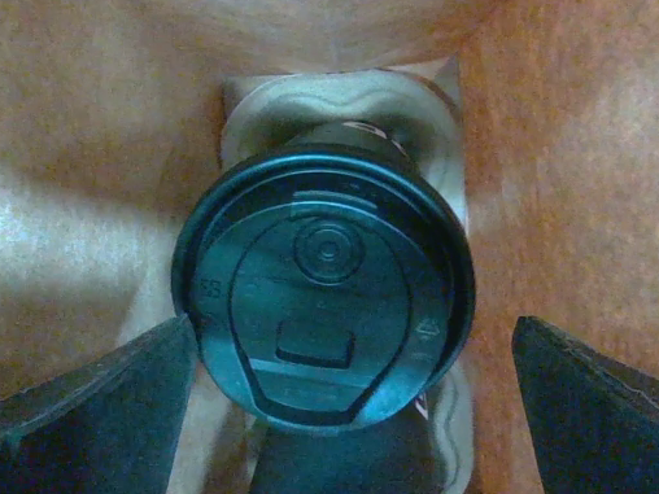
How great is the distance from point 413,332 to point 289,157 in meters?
0.055

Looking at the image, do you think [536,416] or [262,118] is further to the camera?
[262,118]

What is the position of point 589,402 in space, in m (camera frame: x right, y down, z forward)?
(0.047, 0.028, 0.098)

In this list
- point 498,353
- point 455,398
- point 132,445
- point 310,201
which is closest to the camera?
point 132,445

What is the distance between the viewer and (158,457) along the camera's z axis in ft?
0.401

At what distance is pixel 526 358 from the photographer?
0.135 meters

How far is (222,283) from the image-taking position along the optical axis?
0.487 ft

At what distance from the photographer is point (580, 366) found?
0.338 ft

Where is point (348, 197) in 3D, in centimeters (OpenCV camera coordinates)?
(0.5, -1.2, 13.9)

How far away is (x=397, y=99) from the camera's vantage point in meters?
0.223

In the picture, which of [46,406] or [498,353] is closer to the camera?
[46,406]

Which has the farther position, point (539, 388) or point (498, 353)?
point (498, 353)

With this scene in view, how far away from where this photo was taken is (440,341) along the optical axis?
0.146 m

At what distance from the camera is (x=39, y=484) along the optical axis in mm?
78

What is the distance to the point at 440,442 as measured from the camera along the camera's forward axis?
243mm

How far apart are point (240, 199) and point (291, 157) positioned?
0.017 m

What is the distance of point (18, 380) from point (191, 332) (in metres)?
0.040

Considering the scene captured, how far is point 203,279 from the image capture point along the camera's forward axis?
0.148m

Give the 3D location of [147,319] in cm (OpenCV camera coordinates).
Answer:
(-5.6, 2.2, 17.5)

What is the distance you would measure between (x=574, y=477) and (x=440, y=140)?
15.0 centimetres

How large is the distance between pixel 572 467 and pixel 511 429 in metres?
0.107

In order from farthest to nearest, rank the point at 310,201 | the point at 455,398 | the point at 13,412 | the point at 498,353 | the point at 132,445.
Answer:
1. the point at 455,398
2. the point at 498,353
3. the point at 310,201
4. the point at 132,445
5. the point at 13,412
